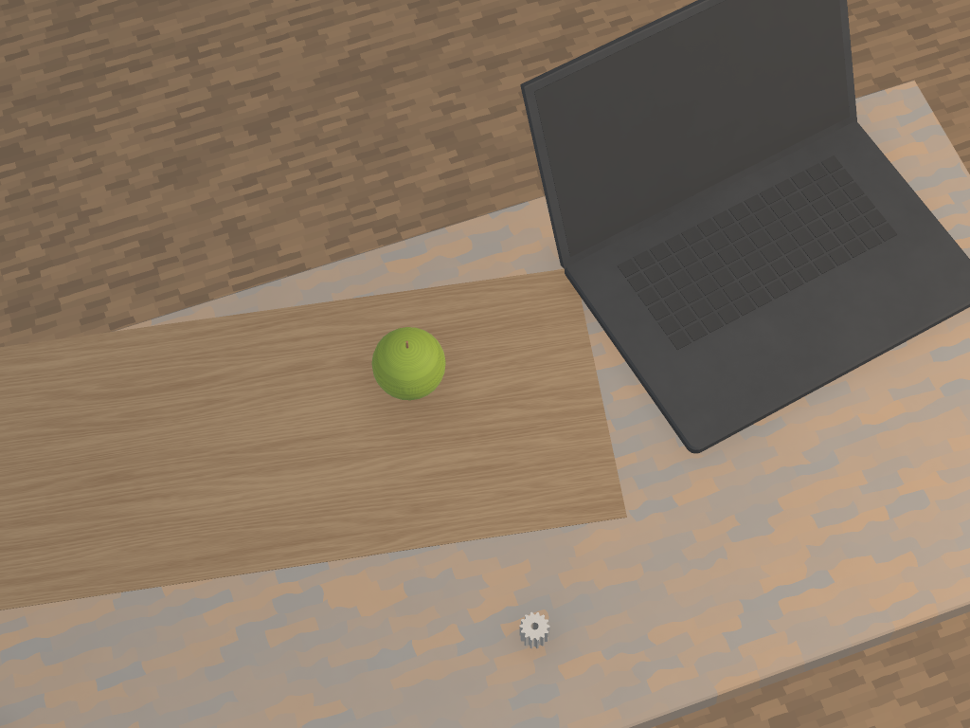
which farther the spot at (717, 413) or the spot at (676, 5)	the spot at (676, 5)
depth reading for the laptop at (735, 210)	1.95 meters
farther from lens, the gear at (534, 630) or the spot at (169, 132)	the spot at (169, 132)
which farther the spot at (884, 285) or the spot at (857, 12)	the spot at (857, 12)
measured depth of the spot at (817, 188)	1.97 meters
